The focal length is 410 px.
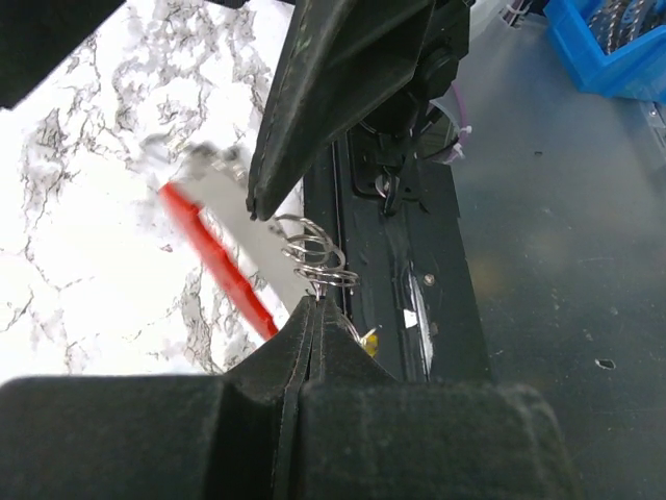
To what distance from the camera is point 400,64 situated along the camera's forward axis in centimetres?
13.0

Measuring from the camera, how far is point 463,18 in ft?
0.980

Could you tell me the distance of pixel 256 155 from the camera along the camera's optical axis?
0.296ft

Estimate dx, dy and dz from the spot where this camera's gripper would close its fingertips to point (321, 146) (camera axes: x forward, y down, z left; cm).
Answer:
(-3.8, -4.8, -0.2)

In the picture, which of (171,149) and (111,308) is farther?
(171,149)

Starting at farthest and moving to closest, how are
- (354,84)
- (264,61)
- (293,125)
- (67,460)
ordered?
(264,61), (354,84), (293,125), (67,460)

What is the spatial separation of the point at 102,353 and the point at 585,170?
0.562 metres

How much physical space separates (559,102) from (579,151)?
84 millimetres

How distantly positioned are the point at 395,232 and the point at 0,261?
30.4cm

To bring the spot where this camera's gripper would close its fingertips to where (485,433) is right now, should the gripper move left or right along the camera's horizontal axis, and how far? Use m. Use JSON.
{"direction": "right", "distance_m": 0.018}

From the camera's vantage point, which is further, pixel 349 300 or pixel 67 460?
pixel 349 300

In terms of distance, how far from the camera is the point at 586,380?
37.6 centimetres

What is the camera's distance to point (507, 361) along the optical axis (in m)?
0.358

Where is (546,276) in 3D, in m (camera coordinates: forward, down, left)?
(0.417, 0.022, -0.217)

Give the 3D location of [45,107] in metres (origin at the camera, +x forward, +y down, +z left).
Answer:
(0.328, -0.120, 0.236)

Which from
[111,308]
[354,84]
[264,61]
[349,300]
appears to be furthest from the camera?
[264,61]

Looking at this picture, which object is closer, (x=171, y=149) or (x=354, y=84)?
(x=354, y=84)

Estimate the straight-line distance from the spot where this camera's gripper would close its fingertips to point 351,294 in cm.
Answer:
19.6

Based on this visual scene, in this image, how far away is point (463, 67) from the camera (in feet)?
1.733

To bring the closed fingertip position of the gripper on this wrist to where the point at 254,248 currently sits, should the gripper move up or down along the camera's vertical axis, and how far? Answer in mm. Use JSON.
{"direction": "up", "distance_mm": 21}

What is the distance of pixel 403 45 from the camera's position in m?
0.127

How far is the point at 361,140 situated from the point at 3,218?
0.987 feet

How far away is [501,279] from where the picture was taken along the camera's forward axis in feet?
1.299

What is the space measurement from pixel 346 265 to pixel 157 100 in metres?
0.225

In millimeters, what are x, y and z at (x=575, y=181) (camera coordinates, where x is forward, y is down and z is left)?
(499, -90, -297)

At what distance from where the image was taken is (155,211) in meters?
0.320

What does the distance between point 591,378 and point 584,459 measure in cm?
7.5
